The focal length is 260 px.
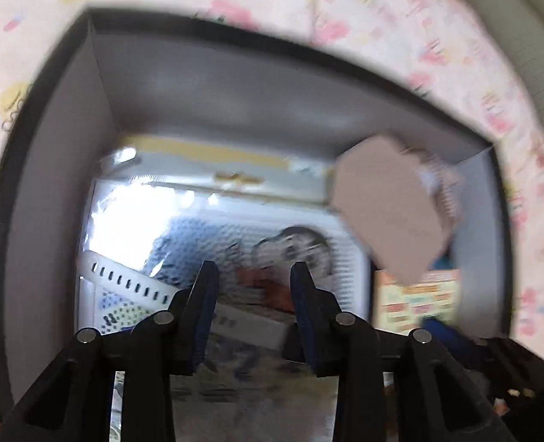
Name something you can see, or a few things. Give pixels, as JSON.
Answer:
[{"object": "grey chair", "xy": [530, 53]}]

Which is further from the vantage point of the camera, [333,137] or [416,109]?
[333,137]

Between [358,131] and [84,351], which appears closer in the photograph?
[84,351]

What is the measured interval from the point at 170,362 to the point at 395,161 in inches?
8.01

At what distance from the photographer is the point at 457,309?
202 millimetres

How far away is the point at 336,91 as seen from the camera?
156 mm

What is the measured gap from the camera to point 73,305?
13.5 cm

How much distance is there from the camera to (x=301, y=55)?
0.422 feet

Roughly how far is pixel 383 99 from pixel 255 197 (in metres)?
0.113

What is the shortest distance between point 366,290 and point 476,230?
6.36 inches

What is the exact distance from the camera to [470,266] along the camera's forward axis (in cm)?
21.4

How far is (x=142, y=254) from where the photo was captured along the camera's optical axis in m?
0.145

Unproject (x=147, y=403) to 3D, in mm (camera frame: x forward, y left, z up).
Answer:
(44, 27, -42)

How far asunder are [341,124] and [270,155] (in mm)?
62

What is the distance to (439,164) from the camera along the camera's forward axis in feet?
0.662

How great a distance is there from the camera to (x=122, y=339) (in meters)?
0.066

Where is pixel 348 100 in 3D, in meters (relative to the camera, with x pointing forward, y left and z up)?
(0.164, -0.055, 0.083)
